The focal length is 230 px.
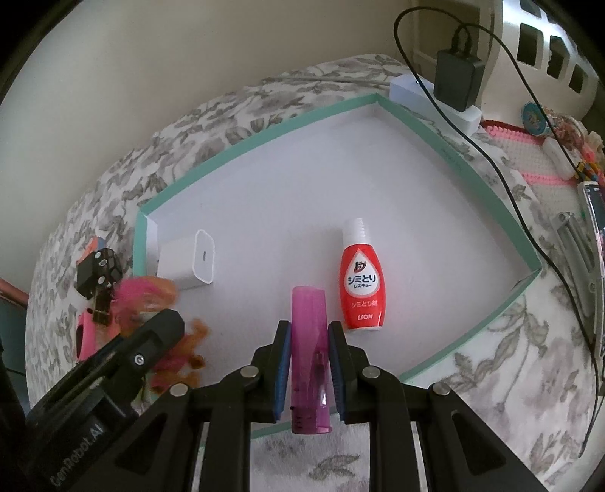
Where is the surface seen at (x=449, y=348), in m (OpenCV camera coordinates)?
(0.088, 0.051, 0.118)

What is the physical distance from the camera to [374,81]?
25.3 centimetres

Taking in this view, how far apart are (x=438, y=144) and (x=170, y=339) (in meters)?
0.244

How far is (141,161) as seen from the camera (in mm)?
311

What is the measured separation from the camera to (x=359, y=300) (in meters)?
0.131

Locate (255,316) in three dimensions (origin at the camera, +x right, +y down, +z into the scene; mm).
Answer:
(-37, 36, 162)

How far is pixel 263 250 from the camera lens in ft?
0.590

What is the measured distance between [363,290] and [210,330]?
119 millimetres

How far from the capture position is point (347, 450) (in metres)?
0.117

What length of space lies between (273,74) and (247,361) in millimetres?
462

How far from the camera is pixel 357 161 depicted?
0.636ft

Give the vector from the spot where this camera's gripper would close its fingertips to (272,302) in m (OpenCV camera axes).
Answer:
(-0.025, -0.011, 0.034)

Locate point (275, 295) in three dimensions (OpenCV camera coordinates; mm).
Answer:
(-22, 21, 165)

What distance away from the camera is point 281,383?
79 mm

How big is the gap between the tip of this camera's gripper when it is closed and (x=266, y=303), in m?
0.047

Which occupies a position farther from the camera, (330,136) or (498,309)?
(330,136)

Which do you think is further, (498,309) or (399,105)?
(399,105)

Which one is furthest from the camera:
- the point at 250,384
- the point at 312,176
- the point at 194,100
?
the point at 194,100

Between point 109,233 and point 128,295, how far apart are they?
0.860 feet

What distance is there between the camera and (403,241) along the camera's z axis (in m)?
0.159

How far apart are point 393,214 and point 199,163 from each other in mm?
231

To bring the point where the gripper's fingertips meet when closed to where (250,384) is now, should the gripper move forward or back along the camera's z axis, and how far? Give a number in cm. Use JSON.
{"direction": "back", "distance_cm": 5.8}

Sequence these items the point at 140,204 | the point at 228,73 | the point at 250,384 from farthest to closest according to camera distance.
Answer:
1. the point at 228,73
2. the point at 140,204
3. the point at 250,384

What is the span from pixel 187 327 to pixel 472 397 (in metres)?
0.224

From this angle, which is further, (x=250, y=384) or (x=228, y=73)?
(x=228, y=73)

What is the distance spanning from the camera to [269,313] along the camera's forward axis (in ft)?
0.528

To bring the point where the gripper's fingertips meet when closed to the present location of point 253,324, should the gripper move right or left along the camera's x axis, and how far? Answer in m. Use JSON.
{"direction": "left", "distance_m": 0.039}
